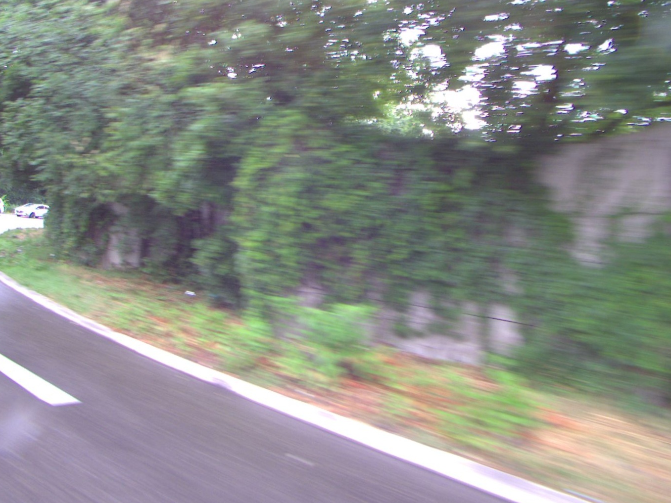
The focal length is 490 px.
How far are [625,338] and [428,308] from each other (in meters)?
2.81

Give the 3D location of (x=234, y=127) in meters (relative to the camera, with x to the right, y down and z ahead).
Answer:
(-1.53, -1.80, 7.23)

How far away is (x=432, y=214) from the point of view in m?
7.53

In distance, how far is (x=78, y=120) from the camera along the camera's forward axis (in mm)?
9128

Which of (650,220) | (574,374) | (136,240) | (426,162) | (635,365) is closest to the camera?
(635,365)

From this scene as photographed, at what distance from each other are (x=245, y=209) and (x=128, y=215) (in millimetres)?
5027

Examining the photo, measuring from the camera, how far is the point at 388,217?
7.95 meters

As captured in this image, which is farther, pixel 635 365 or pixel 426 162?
pixel 426 162

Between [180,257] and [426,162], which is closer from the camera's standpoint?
[426,162]

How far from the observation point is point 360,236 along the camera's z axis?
7485 millimetres

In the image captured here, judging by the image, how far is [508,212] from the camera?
750 centimetres

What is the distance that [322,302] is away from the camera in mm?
7695

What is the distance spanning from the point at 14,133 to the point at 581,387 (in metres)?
12.8

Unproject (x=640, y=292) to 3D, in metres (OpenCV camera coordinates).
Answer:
(3.38, 0.44, 5.72)

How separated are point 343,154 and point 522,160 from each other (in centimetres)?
255

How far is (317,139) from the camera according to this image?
7306mm

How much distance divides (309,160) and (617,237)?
13.3 feet

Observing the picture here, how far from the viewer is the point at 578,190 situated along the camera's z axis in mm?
6794

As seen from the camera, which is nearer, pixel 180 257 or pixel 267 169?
pixel 267 169

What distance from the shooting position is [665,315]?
214 inches

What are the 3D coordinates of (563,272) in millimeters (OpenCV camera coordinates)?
(2836, 251, 6361)

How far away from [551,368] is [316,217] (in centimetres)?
363

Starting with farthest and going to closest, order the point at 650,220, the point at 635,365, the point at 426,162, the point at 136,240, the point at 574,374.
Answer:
the point at 136,240
the point at 426,162
the point at 574,374
the point at 650,220
the point at 635,365
